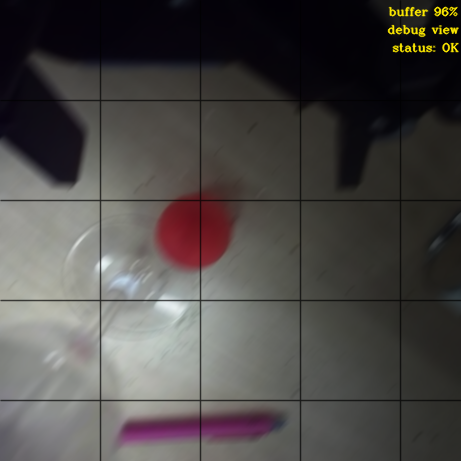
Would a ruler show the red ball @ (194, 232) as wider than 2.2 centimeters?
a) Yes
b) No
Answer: a
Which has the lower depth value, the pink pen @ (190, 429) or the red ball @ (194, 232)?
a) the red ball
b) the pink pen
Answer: a
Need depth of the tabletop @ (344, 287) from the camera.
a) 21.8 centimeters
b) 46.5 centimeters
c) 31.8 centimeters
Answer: c
